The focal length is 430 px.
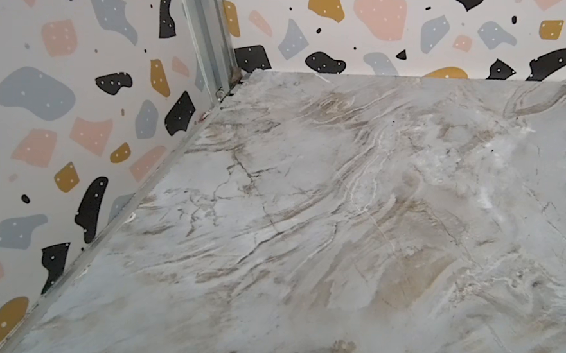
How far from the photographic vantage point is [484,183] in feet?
1.010

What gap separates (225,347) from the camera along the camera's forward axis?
243 millimetres

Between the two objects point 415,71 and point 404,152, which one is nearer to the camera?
point 404,152

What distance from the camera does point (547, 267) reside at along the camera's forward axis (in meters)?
0.242

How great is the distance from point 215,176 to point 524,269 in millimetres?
243

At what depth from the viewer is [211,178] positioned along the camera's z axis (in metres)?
0.371

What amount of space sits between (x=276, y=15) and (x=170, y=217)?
10.97 inches

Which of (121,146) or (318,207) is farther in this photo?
(121,146)

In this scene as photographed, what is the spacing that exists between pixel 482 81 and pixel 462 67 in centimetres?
4.5

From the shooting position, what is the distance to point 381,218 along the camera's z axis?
298mm

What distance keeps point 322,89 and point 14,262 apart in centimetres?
30.7

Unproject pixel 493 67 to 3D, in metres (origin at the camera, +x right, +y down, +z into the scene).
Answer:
(0.235, -0.112, 0.456)

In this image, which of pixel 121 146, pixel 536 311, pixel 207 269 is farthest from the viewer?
pixel 121 146

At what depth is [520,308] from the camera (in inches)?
8.88

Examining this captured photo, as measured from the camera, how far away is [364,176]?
33.7cm

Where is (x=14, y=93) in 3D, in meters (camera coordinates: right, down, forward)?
(-0.191, -0.056, 0.340)

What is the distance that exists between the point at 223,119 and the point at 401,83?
19.0cm

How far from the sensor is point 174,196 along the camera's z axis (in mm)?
358

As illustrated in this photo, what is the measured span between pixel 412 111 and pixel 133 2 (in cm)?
28.6

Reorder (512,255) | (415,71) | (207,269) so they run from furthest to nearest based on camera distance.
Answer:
(415,71) → (207,269) → (512,255)

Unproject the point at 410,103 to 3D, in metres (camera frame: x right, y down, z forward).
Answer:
(0.127, -0.067, 0.416)

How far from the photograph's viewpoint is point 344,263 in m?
0.274

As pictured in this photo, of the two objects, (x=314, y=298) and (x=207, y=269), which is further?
(x=207, y=269)
